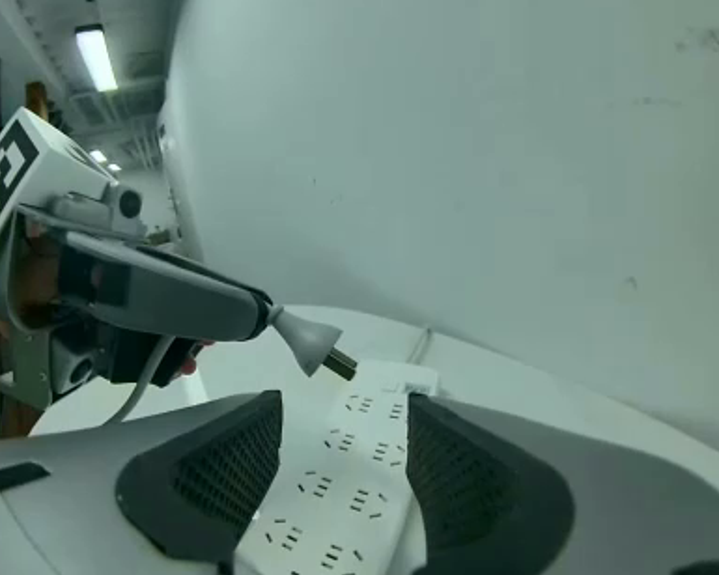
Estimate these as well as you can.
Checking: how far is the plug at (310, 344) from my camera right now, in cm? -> 13.4
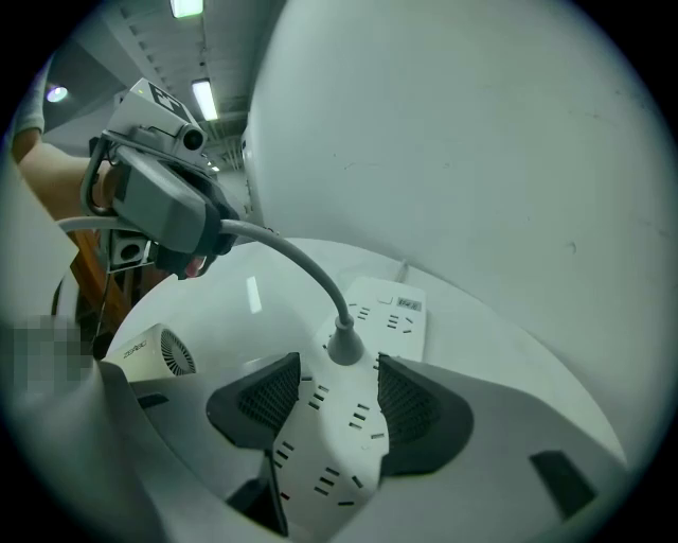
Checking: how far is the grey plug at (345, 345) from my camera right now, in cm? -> 11.2
